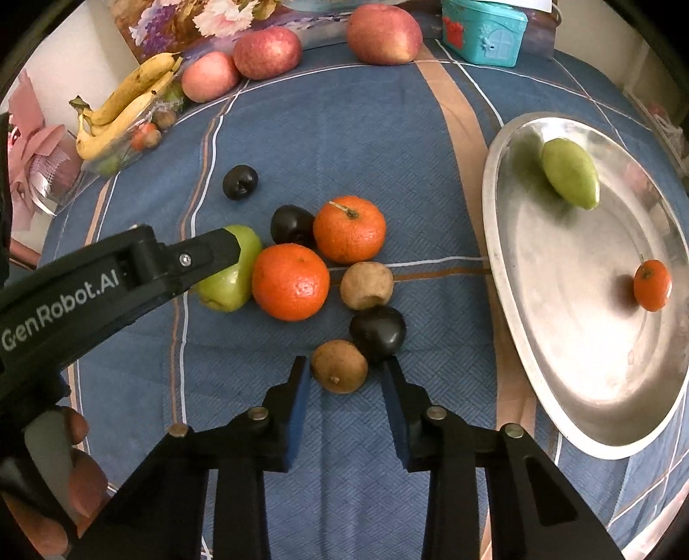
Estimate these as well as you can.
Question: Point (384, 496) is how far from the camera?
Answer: 10.8 centimetres

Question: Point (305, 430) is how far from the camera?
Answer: 12.4 centimetres

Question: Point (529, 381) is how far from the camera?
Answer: 8.3 centimetres

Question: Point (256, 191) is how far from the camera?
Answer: 16.4 centimetres

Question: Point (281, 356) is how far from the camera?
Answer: 13.6 centimetres

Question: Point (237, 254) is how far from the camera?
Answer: 11.7 centimetres

